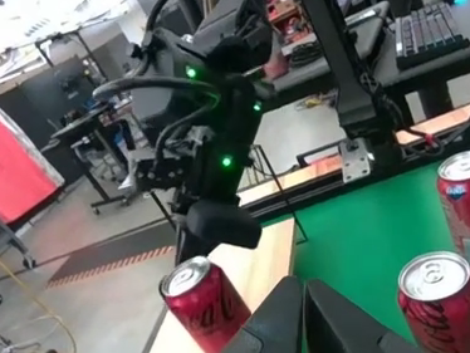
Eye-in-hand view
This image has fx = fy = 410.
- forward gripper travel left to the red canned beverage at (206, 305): 10 inches.
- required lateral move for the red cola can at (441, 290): Right.
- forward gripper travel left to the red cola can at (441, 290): 7 inches.
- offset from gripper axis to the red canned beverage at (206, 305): Left 3 inches, down 6 inches.
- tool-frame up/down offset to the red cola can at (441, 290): Down 4 inches.
